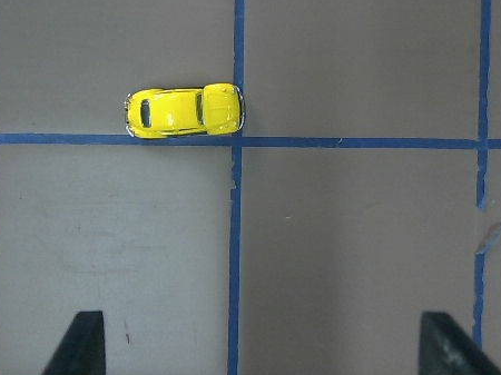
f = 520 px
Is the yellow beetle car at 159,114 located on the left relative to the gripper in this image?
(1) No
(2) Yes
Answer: (2) Yes
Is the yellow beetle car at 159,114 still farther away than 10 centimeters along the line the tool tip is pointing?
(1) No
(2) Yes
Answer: (2) Yes
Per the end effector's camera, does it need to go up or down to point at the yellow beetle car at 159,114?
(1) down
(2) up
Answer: (2) up
